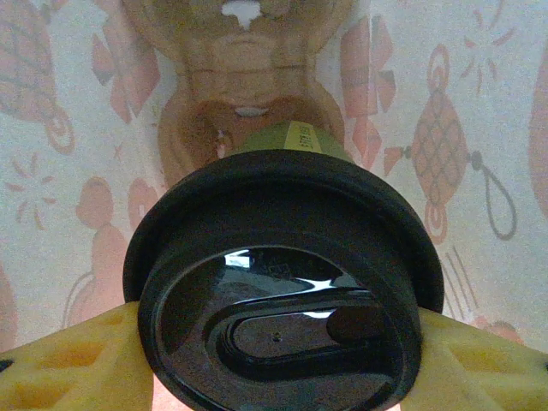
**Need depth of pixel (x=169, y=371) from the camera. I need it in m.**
Its depth is about 0.084m.

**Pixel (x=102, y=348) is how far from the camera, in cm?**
Roughly 6.9cm.

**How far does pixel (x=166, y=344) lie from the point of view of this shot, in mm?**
I'd say 81mm.

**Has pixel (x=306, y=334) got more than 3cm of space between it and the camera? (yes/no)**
yes

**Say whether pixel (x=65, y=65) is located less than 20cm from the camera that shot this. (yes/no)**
yes

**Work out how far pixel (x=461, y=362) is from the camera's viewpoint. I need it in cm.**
Maybe 6.6cm.

